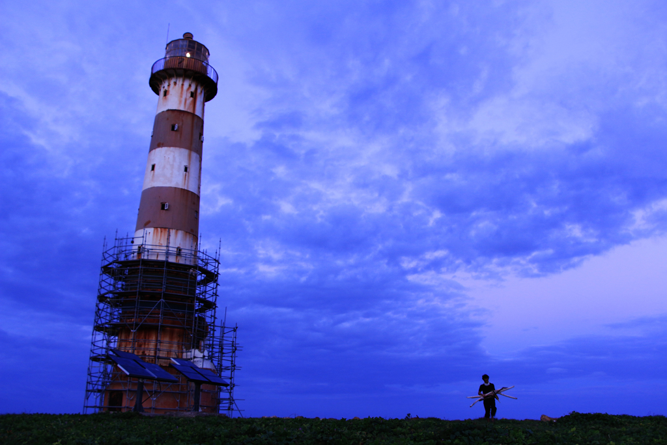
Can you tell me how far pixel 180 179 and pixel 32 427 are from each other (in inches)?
978

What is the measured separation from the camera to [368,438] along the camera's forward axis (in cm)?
1587

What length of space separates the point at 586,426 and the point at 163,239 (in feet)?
101

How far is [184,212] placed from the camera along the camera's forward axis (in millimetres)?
41156

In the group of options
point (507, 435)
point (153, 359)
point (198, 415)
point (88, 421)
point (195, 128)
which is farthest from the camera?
point (195, 128)

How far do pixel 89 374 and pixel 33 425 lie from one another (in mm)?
19055

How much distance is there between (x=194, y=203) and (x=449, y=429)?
31156mm

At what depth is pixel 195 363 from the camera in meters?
37.5

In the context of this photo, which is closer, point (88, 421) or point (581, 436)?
point (581, 436)

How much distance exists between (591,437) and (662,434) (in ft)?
12.1

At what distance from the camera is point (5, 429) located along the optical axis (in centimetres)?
1962

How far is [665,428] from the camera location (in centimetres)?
2017

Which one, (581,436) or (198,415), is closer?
(581,436)

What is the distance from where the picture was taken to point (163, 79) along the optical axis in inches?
1796

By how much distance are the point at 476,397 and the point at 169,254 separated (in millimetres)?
26470

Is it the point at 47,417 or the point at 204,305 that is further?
the point at 204,305

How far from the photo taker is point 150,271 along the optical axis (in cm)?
3903

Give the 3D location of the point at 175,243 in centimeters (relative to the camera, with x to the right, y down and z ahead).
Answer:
(-1224, 164, 3997)

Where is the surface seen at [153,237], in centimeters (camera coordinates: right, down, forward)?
(-1390, 113, 3981)

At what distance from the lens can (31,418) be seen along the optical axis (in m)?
22.9

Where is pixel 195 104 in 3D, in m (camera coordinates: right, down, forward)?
(-12.05, -10.28, 45.12)

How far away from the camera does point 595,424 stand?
21609 millimetres

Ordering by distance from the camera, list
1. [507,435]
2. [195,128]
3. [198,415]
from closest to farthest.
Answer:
[507,435] → [198,415] → [195,128]
